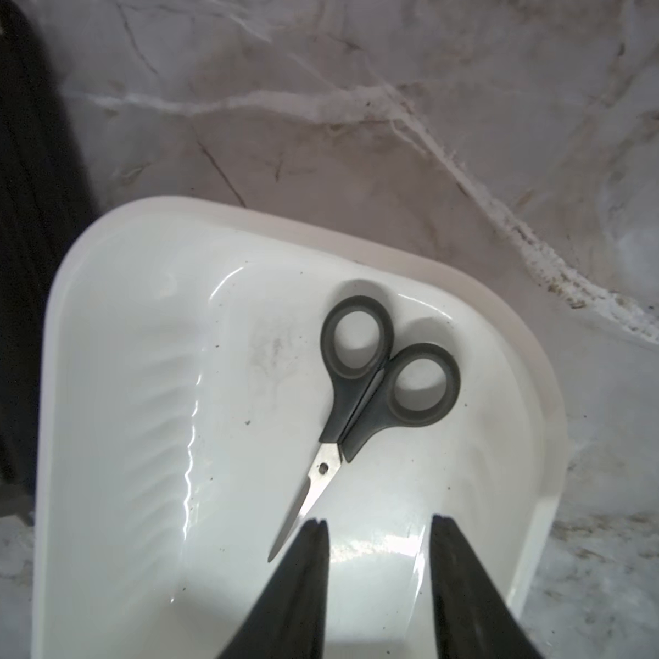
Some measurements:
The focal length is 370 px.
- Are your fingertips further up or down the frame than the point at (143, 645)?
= up
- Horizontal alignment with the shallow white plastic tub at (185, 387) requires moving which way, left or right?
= left
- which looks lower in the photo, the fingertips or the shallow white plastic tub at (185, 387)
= the fingertips
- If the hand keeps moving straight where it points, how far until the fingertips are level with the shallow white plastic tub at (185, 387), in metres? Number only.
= 0.089
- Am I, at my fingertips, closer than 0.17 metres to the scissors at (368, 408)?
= yes
